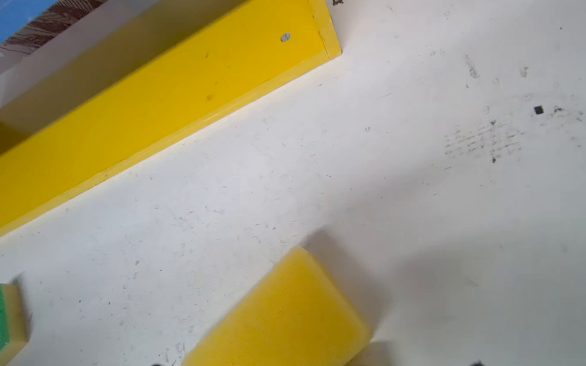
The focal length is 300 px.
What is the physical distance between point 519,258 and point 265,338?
15.6cm

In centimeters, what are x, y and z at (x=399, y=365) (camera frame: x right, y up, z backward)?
(6.3, -10.1, -16.5)

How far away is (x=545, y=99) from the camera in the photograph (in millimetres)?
186

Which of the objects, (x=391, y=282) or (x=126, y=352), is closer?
(x=391, y=282)

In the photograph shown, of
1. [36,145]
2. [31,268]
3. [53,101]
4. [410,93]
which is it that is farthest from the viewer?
[53,101]

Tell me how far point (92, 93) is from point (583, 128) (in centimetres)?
47.8

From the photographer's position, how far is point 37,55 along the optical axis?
52.9cm

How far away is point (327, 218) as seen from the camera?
0.219 metres

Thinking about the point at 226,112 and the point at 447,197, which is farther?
the point at 226,112

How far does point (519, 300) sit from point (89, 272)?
1.161 feet

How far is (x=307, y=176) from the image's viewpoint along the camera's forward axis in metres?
0.239

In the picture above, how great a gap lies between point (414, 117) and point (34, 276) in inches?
15.91

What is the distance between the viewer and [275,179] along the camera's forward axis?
0.251 metres

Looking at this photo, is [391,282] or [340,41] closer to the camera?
[391,282]

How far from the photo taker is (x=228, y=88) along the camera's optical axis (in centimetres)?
29.6

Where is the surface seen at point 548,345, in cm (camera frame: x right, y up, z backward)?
(13.4, -8.0, -14.0)

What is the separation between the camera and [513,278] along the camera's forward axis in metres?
0.157

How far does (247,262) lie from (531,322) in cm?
18.5

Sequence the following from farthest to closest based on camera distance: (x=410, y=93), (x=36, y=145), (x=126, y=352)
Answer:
(x=36, y=145), (x=126, y=352), (x=410, y=93)

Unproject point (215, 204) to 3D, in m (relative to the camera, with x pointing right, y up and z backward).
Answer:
(-0.065, -0.019, -0.267)

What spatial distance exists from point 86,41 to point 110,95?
16.4 centimetres

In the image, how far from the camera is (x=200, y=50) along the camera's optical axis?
1.094 ft

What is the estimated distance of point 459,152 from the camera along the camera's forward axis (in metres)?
0.197
